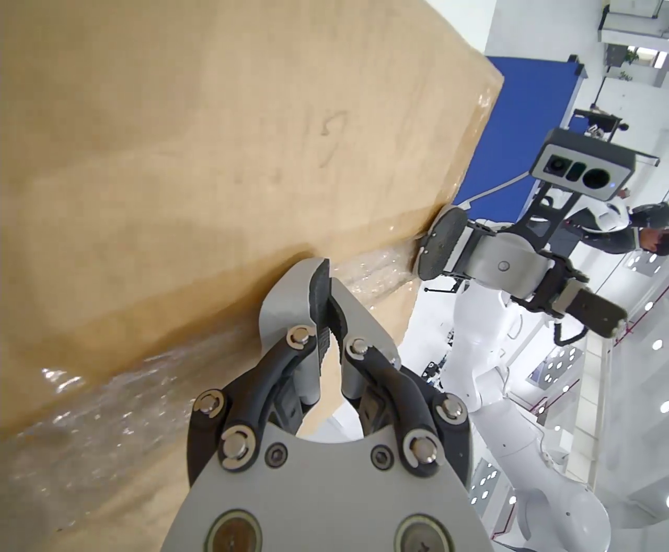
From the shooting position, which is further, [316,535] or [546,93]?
[546,93]

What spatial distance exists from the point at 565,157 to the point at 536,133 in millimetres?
805

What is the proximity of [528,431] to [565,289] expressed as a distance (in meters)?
0.44

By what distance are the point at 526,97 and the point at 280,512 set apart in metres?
1.08

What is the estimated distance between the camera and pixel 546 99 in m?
0.67

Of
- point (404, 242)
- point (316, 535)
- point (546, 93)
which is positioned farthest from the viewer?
point (546, 93)

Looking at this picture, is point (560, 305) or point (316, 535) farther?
point (560, 305)

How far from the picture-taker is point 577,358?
4877mm

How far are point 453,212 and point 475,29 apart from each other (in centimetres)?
45.5

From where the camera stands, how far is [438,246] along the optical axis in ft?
0.61

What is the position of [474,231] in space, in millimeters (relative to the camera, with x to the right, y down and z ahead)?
(122, -42, 202)

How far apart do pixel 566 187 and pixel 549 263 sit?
0.07 metres

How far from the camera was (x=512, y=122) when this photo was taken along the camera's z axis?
0.76 metres

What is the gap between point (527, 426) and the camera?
450 mm

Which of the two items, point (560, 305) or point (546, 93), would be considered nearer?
point (560, 305)

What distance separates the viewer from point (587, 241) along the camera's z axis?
178.9 cm

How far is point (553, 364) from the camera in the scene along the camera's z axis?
4973mm

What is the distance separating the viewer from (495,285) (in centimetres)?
21.3

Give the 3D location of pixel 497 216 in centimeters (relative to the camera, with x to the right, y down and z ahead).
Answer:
(63.7, -24.8, 90.7)

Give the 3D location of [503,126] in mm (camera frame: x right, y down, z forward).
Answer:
(581, -512, 778)

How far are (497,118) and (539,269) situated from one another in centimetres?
88.7

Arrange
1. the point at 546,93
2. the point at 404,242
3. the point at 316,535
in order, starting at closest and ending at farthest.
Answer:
1. the point at 316,535
2. the point at 404,242
3. the point at 546,93

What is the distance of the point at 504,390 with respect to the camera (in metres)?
0.48
